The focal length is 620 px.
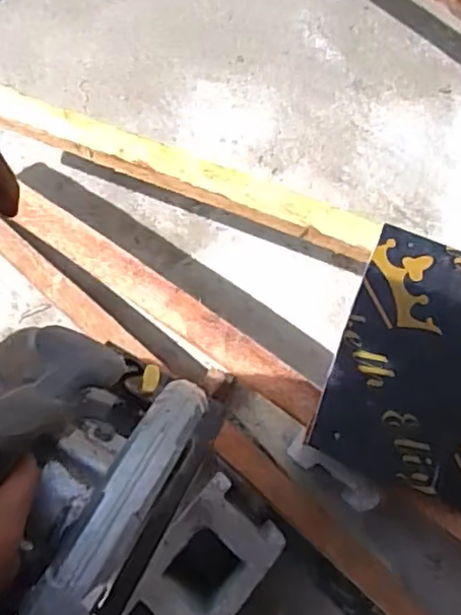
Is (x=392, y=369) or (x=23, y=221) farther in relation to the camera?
(x=23, y=221)

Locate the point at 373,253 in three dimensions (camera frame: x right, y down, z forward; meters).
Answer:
(0.184, -0.072, 0.787)

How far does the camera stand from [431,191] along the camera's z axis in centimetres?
107.1

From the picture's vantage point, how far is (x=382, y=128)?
1105 millimetres

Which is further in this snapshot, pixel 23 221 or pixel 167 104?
pixel 167 104

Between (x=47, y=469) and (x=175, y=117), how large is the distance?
811 mm

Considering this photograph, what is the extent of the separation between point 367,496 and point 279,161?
58.4cm

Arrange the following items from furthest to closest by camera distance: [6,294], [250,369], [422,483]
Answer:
[6,294]
[250,369]
[422,483]

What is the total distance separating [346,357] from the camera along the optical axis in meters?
0.749

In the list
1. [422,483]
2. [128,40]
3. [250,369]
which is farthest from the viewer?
[128,40]

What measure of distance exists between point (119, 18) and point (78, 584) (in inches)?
42.31

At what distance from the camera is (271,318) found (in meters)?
1.039

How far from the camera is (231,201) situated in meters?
0.817

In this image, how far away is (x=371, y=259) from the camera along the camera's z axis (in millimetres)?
787

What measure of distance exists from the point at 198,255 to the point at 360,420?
0.451 meters

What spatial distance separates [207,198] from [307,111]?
15.65 inches

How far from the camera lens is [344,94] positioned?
1120 millimetres

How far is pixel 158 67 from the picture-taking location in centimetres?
113.7

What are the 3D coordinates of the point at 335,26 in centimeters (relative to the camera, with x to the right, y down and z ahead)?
(20.3, -54.3, 114.1)

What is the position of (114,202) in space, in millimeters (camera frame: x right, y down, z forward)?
(-204, -188, 1085)

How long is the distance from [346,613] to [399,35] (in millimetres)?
1003

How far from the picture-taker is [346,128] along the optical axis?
1.107 metres

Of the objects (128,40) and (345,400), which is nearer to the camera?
(345,400)
